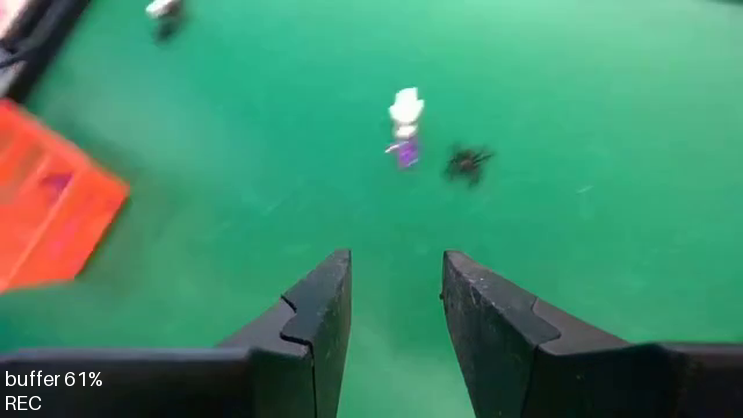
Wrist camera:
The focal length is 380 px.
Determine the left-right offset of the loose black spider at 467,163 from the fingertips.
right by 5.4 cm
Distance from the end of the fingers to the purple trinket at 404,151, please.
17.0 cm
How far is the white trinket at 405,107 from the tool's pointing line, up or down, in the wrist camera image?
up by 2.7 cm
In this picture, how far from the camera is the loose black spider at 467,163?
25.4 cm
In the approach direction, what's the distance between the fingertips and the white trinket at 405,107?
18.3 cm
